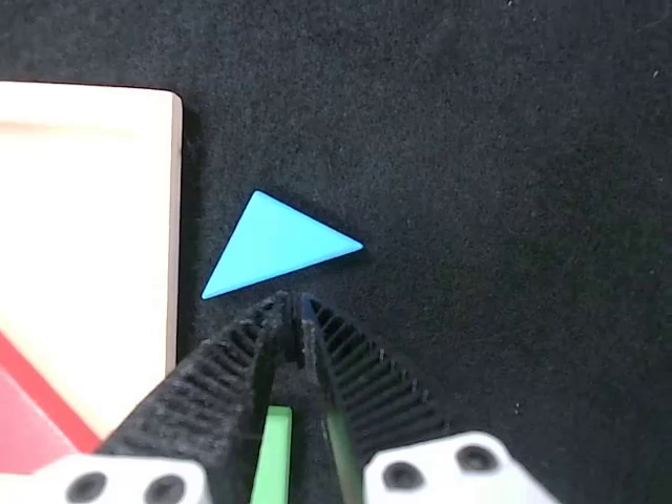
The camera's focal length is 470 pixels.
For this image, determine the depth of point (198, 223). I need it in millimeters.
Looks like 140 millimeters.

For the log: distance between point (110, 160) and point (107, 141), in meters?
About 0.006 meters.

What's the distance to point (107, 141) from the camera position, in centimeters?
Looks like 13.8 centimeters.

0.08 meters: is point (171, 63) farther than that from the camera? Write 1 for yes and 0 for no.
1

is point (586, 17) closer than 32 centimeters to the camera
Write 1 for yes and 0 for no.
1

